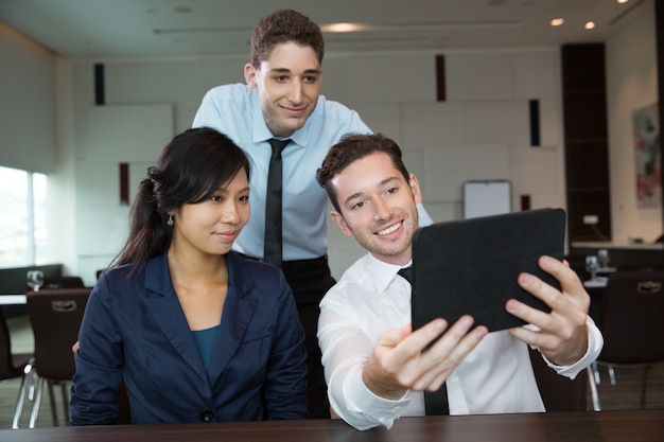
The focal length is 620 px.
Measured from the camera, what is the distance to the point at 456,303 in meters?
0.86

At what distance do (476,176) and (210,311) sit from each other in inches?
321

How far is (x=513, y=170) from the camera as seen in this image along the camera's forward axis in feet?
31.0

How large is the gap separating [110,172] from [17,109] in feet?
4.98

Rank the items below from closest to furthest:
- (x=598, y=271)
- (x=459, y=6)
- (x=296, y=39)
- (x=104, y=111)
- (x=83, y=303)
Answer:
1. (x=296, y=39)
2. (x=83, y=303)
3. (x=598, y=271)
4. (x=459, y=6)
5. (x=104, y=111)

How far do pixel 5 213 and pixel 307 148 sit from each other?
7.57 meters

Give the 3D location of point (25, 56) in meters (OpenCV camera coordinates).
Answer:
(-4.27, -2.30, 8.62)

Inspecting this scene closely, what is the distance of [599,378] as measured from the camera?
471 cm

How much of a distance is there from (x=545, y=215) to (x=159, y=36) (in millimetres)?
8299

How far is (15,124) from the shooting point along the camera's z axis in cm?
840

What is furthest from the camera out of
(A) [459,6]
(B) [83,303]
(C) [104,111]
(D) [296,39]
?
(C) [104,111]

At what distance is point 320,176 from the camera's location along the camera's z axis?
1.62 metres

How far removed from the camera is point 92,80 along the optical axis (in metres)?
9.40

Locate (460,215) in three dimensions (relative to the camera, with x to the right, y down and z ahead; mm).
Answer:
(1949, -80, 9336)

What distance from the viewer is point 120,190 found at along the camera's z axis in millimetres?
9281

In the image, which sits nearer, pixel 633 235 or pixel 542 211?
pixel 542 211

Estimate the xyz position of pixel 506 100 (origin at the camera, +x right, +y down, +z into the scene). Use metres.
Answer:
(2.66, -1.84, 9.41)

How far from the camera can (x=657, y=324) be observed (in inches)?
129

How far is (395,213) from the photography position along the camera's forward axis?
1.46 meters

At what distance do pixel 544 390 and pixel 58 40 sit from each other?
8754mm

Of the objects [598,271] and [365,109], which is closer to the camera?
[598,271]

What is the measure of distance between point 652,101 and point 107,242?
779 cm
